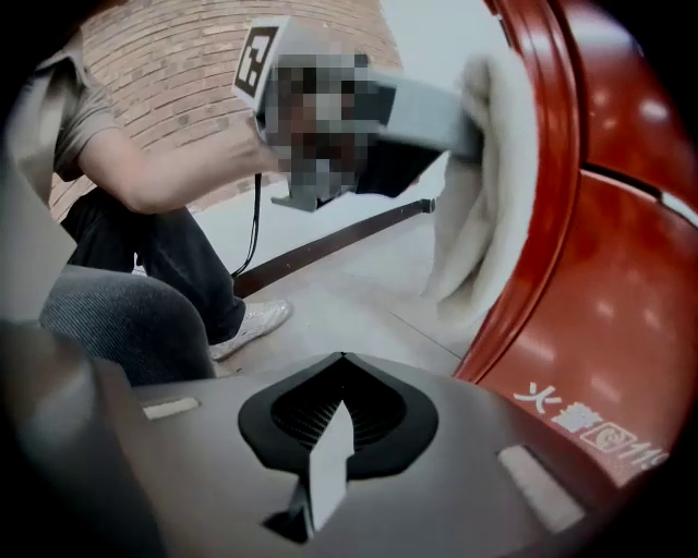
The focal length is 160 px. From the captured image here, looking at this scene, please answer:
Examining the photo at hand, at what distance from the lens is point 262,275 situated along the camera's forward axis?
1.917 feet

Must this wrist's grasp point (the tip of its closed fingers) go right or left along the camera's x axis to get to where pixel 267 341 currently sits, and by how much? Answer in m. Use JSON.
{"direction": "left", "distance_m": 0.194}

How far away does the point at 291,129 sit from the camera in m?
0.10

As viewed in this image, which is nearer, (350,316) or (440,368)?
(440,368)

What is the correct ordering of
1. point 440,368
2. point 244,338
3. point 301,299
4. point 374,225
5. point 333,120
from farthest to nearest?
point 374,225 > point 301,299 > point 244,338 > point 440,368 > point 333,120

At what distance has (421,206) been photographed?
38.85 inches

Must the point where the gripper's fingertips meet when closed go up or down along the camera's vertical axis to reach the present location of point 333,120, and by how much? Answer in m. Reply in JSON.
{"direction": "up", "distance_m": 0.164}

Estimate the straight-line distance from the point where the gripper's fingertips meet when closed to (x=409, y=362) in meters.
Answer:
0.24

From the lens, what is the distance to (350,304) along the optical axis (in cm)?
44.1

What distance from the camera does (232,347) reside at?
350mm

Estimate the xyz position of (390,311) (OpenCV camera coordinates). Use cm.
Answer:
(11.0, 9.3, 39.3)

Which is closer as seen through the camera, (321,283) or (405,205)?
(321,283)

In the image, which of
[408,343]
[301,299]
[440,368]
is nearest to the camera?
[440,368]

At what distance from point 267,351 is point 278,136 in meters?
0.41

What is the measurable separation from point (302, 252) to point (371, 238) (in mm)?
342

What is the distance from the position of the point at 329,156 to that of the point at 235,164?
111 mm

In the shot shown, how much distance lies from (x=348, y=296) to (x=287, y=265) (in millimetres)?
304

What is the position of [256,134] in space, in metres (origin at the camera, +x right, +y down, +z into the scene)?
(-0.087, -0.136, 0.120)

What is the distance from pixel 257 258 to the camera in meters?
0.56

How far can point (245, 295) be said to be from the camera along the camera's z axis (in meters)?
0.56

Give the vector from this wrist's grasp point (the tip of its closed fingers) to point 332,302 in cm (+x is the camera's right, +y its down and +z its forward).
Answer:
(-3.4, 3.0, 35.9)

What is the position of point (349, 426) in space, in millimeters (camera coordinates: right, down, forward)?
(5, 239, 201)

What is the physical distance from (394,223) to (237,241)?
77.5cm

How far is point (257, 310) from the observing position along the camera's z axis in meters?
0.42

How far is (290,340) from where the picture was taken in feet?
1.23

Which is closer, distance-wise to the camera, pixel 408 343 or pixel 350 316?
pixel 408 343

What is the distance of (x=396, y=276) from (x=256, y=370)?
0.46 metres
